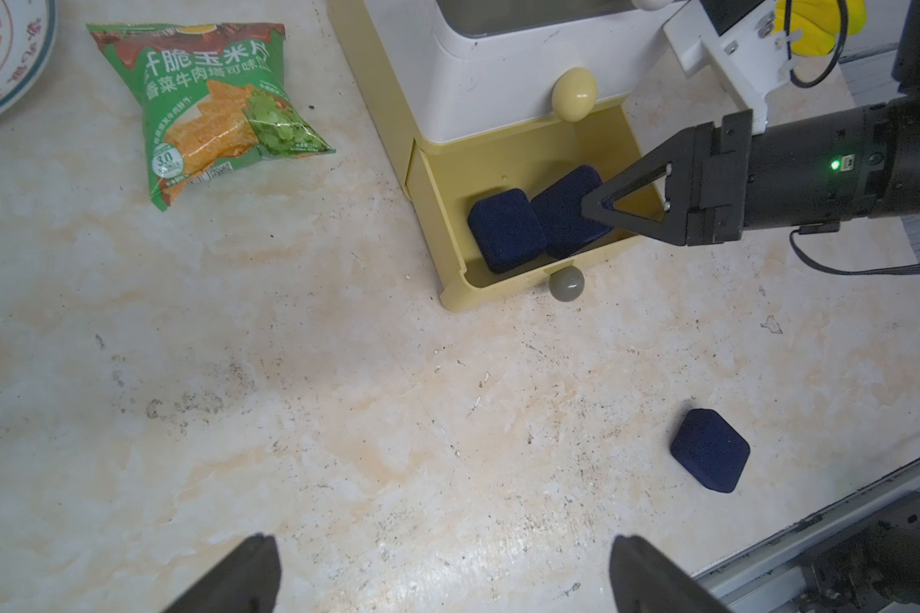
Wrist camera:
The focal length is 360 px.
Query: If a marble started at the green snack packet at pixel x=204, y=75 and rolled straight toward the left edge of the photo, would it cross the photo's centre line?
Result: no
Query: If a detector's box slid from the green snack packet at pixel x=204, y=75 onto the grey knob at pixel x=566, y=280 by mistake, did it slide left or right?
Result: right
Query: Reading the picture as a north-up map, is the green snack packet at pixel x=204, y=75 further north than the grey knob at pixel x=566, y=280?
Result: yes
